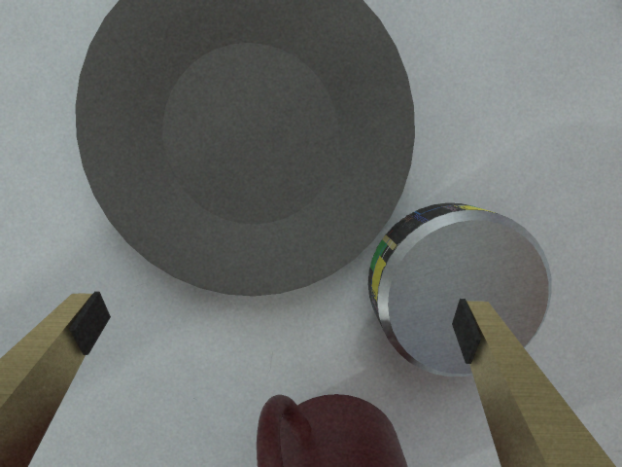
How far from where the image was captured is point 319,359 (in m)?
0.226

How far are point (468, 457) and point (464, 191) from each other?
0.167 m

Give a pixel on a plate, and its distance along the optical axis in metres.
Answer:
(245, 136), 0.196 metres

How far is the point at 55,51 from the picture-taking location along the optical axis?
0.620 ft

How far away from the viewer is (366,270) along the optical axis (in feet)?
0.710

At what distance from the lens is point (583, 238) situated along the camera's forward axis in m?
0.217

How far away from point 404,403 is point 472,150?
0.151 m

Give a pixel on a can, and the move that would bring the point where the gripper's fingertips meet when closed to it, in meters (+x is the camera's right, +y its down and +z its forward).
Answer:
(449, 270), offset (0.074, -0.005, 0.060)

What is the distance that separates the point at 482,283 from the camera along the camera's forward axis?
0.183m

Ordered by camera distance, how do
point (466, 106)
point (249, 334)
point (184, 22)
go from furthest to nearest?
point (249, 334)
point (466, 106)
point (184, 22)

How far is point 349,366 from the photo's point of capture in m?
0.228

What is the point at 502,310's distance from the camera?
0.186 meters

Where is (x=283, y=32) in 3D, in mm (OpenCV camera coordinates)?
(-13, -95, 184)

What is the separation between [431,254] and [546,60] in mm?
118

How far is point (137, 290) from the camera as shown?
214 mm

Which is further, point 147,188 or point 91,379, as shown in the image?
point 91,379

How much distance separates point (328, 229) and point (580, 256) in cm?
14.4

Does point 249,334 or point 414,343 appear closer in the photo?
point 414,343

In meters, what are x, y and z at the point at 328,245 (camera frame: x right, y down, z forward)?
(0.009, 0.006, 0.198)
